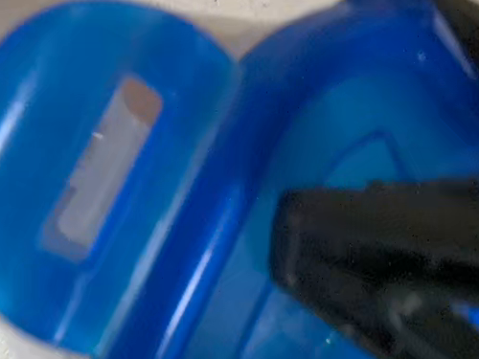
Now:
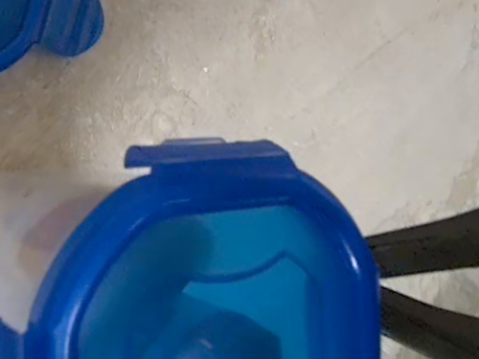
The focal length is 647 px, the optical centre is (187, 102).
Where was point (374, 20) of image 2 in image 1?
out of view
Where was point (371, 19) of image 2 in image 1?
out of view
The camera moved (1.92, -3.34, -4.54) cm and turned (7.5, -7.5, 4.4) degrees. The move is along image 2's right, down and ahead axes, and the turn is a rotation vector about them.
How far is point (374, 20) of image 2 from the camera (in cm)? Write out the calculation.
Match in image 1: out of view, so can't triangulate
Depth by eye ~ 35.6 cm
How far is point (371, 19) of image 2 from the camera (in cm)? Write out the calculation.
Match in image 1: out of view, so can't triangulate
Depth by eye ~ 35.5 cm
